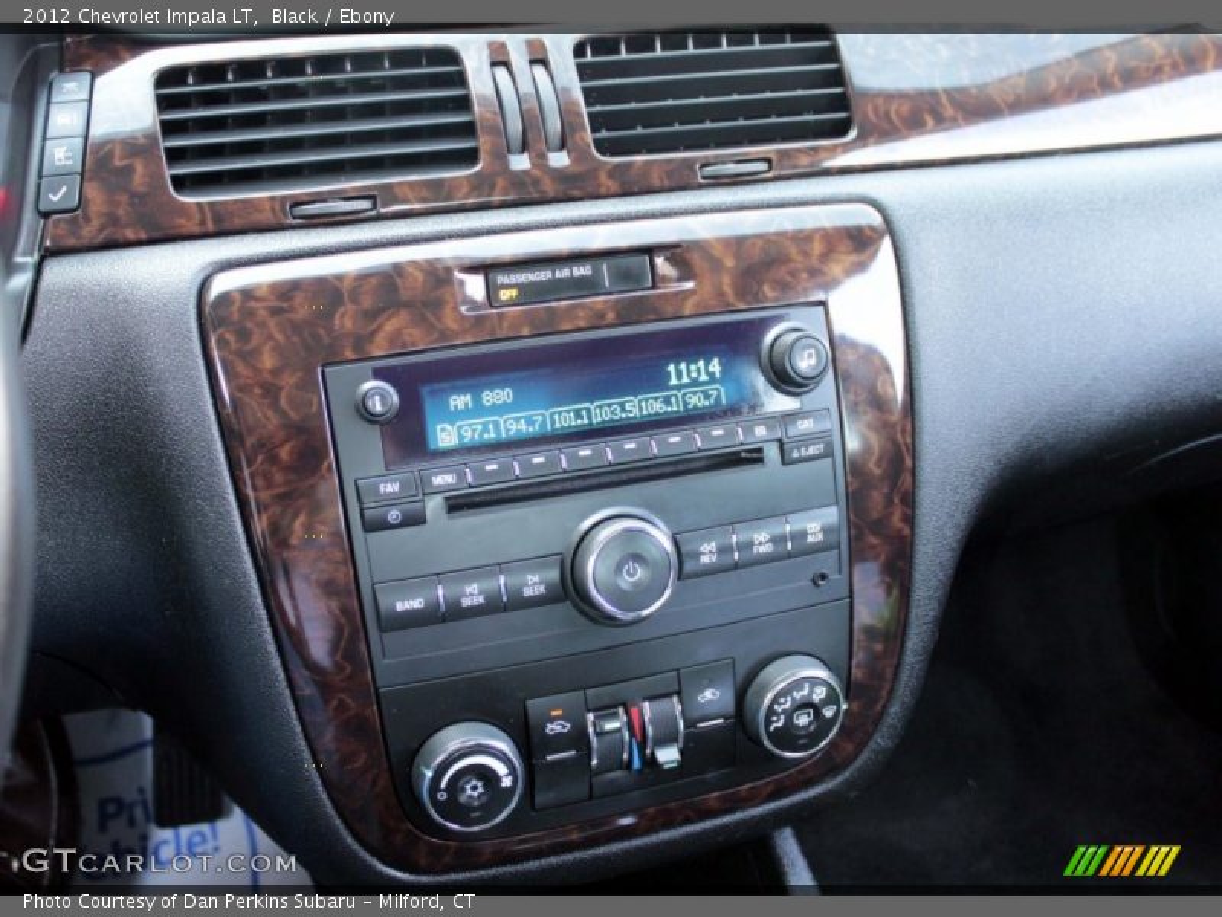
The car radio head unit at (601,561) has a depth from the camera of 77.9 cm.
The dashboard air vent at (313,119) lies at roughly 77.8 cm from the camera.
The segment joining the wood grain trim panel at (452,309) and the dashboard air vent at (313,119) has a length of 9.3 cm.
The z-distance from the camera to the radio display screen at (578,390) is 78.5 cm.
